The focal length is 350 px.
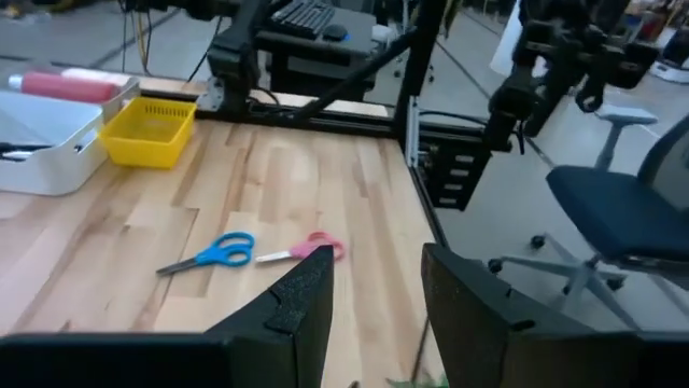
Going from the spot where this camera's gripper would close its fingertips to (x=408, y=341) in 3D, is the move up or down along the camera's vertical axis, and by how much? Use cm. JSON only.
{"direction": "down", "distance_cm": 15.4}

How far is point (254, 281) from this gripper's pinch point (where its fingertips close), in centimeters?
36.8

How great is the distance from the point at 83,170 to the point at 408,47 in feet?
1.911

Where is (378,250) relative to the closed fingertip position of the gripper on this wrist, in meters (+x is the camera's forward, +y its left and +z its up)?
(0.420, -0.037, -0.061)

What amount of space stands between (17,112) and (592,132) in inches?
169.11

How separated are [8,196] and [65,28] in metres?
3.886

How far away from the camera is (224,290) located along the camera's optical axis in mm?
425

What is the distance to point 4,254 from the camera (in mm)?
406

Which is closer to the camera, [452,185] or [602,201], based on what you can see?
[452,185]

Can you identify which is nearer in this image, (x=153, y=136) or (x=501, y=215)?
(x=153, y=136)

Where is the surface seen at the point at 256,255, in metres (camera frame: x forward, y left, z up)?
(0.477, 0.124, -0.080)

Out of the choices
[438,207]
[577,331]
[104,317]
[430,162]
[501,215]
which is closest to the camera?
[577,331]

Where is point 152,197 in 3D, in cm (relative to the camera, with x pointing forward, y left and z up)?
(52.5, 29.5, 0.0)

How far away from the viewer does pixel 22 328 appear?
0.348 meters

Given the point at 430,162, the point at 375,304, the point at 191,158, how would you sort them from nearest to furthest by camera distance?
the point at 375,304
the point at 191,158
the point at 430,162

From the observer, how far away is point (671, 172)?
1.376 meters

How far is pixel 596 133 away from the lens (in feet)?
11.691

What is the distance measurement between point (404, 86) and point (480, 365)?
2.299ft

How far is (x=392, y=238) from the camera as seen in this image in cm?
55.7

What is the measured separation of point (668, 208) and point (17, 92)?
2.015 metres

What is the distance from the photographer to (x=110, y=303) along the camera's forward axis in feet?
1.262

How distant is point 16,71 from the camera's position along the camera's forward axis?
1.911 feet

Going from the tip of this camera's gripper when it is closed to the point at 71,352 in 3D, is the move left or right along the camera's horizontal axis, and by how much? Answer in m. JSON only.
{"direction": "left", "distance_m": 0.038}

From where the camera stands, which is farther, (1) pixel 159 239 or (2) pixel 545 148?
(2) pixel 545 148

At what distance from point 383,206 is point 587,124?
4.064m

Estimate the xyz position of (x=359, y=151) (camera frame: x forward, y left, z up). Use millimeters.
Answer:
(751, -25, 99)

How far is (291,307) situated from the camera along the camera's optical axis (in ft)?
0.219
